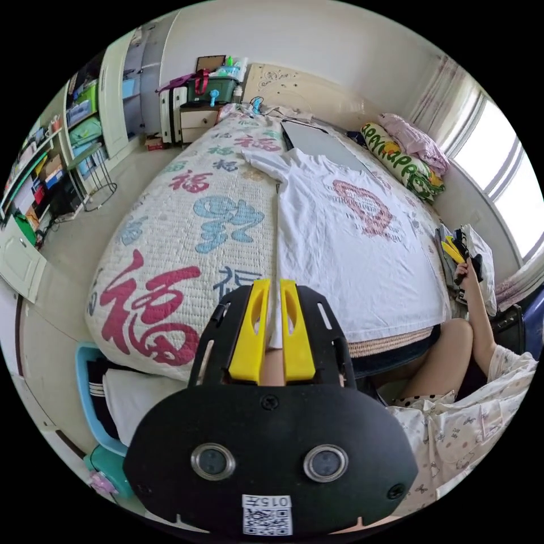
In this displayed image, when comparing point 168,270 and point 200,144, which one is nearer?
point 168,270

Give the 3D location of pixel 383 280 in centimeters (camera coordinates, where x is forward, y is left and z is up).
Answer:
(38.7, -30.9, -0.8)

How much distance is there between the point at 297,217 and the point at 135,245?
41.7 cm

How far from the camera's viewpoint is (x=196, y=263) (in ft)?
1.000

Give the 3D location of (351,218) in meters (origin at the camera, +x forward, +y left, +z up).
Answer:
(0.475, -0.257, 0.199)

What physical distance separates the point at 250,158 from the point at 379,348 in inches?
31.09

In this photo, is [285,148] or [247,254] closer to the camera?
[247,254]

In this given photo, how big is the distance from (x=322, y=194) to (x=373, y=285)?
0.353 meters

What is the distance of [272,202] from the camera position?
17.71 inches

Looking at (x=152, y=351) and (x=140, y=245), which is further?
(x=140, y=245)

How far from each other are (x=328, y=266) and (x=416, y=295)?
354 mm

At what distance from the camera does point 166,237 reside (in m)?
0.308

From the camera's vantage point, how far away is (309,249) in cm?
38.0

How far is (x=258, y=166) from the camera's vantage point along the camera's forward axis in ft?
1.669

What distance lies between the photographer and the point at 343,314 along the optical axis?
1.048 ft

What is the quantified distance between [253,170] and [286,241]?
35.9 centimetres

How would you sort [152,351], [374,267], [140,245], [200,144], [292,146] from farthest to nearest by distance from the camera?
1. [292,146]
2. [200,144]
3. [374,267]
4. [140,245]
5. [152,351]

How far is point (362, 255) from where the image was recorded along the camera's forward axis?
1.341 ft

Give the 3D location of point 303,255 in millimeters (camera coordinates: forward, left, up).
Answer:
(365, -68, 51)

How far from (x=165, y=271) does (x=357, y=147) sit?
7.252ft

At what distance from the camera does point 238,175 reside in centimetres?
48.7

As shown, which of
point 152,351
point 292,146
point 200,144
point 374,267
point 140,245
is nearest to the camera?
point 152,351

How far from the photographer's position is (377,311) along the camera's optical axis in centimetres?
34.0
